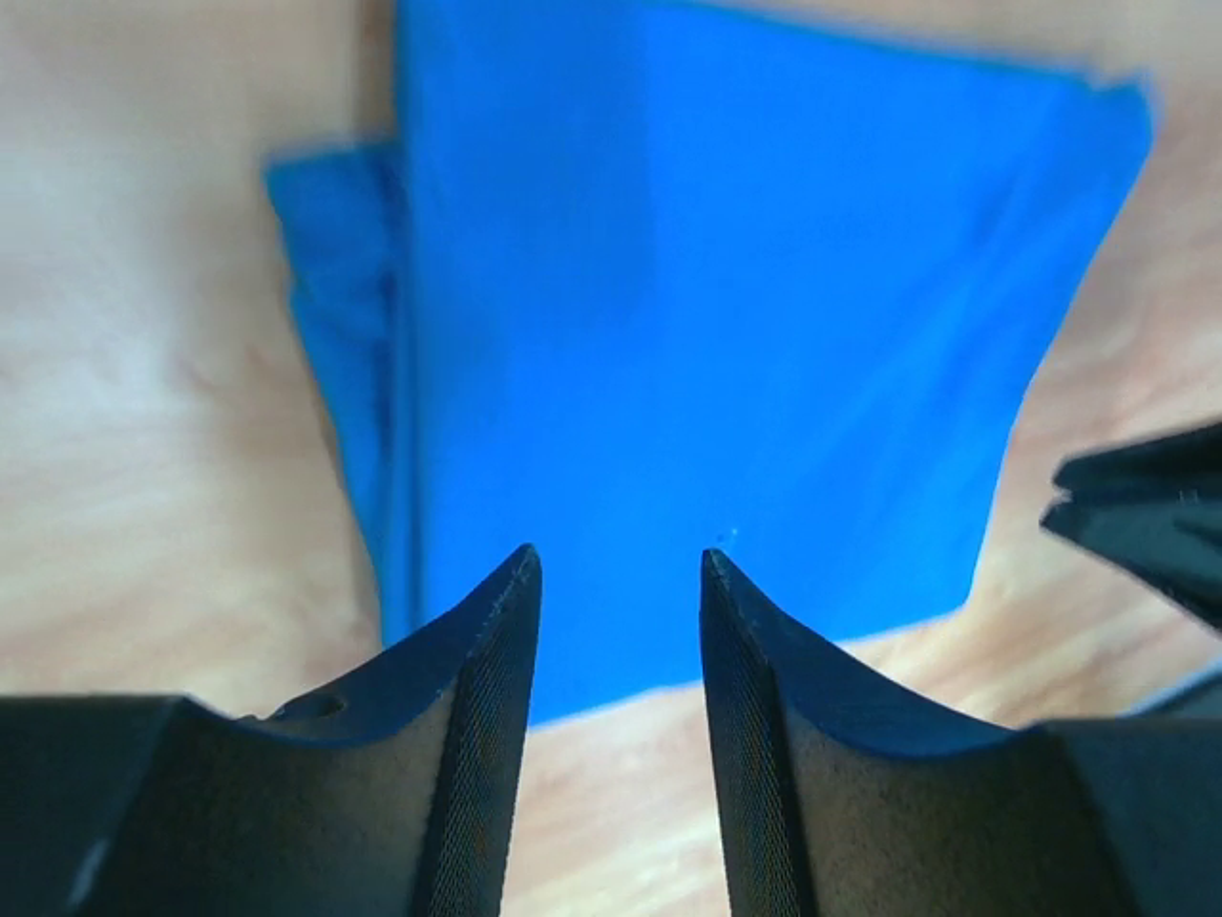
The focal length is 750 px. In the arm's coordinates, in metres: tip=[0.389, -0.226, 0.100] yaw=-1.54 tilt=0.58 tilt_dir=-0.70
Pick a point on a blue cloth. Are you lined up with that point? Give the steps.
Blue cloth: pixel (684, 277)
Going straight down, the gripper lands at: (527, 449)
Offset right in the image ≈ 0.047 m
Offset up in the image ≈ 0.042 m
Image right, in the arm's axes = (cos(yaw), sin(yaw)) = (cos(-1.54), sin(-1.54)) = (0.031, -1.000)
Image up, in the arm's axes = (-sin(yaw), cos(yaw)) = (1.000, 0.031)
Move = offset right × image right + offset up × image up = 0.047 × (0.031, -1.000) + 0.042 × (1.000, 0.031) = (0.043, -0.046) m
Goal = tip + move = (0.389, -0.226) + (0.043, -0.046) = (0.432, -0.272) m
Distance to move = √(0.043² + (-0.046)²) = 0.063 m
Lined up (within 0.02 m)? 0.063 ≥ 0.02, so no
